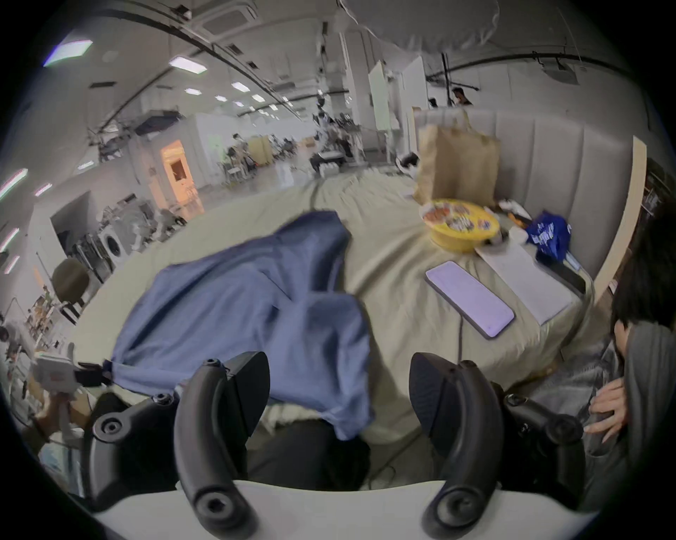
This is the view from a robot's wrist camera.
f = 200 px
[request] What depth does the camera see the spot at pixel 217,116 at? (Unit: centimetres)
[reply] It's 470.2 centimetres away.
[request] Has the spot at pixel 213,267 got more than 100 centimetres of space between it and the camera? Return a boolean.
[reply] false
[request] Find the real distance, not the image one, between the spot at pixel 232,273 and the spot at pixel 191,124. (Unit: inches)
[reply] Somewhere around 309.3 inches.
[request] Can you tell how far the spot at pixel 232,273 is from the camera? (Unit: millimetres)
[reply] About 435 millimetres.
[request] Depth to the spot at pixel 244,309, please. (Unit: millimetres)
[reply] Maybe 335 millimetres.
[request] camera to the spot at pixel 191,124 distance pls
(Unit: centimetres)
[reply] 433.0 centimetres or so.
